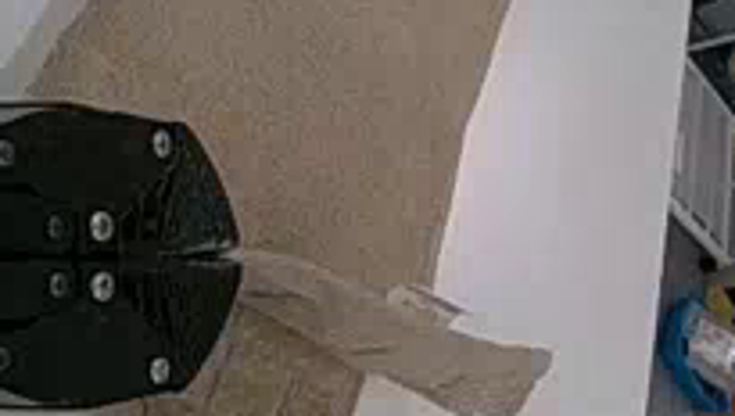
Prompt: is the point at (596, 16) further away than 24 cm from cam
A) Yes
B) No
Response: A

Prompt: is the point at (252, 8) further away than 40 cm from cam
A) Yes
B) No
Response: B

Prompt: is the point at (181, 102) further away than 20 cm from cam
A) No
B) Yes
Response: B

Prompt: is the point at (335, 127) further away than 14 cm from cam
A) No
B) Yes
Response: B

Prompt: is the point at (614, 256) further away than 70 cm from cam
A) No
B) Yes
Response: A

Prompt: is the point at (507, 299) further away than 80 cm from cam
A) No
B) Yes
Response: A

Prompt: Estimate the camera's range to the point at (700, 374).
A) 395.3 cm
B) 200.8 cm
Response: B

